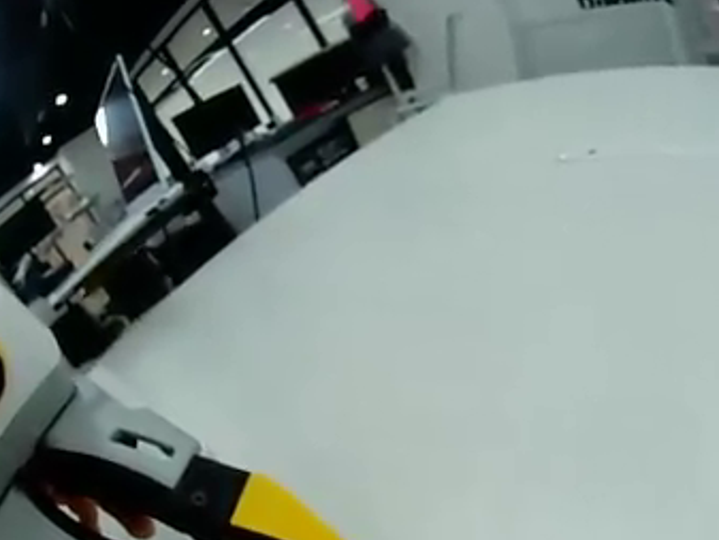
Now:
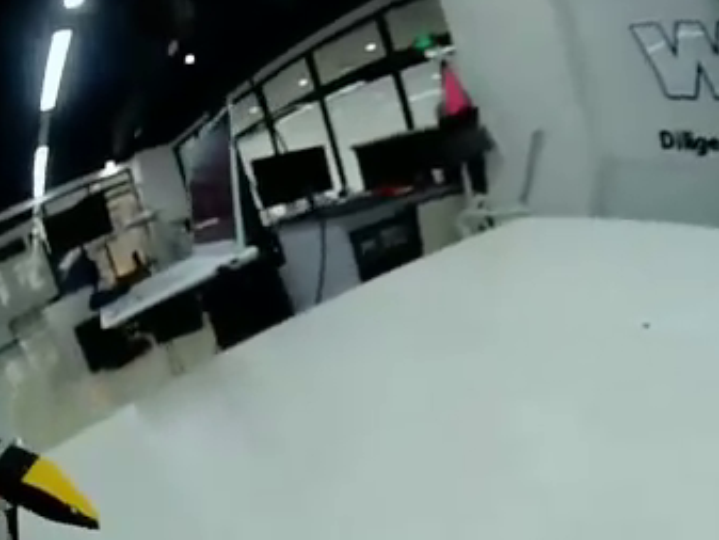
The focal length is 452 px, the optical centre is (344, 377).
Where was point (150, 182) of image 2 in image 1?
[80, 170]
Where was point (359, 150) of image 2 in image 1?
[278, 80]
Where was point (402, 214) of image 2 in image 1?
[334, 128]
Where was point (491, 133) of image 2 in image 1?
[405, 30]
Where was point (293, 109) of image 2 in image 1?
[203, 61]
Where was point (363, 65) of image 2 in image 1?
[262, 0]
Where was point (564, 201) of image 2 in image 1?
[492, 76]
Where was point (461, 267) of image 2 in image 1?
[398, 149]
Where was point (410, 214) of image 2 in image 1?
[343, 126]
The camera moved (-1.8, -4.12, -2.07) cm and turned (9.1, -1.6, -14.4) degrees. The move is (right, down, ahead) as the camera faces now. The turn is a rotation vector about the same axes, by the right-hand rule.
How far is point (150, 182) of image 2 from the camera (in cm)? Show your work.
Match in image 1: (80, 170)
Lens distortion: too large to triangulate
Depth by eye: about 466.0 cm
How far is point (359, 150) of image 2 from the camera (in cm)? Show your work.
Match in image 1: (278, 80)
Lens distortion: too large to triangulate
Depth by eye: about 323.4 cm
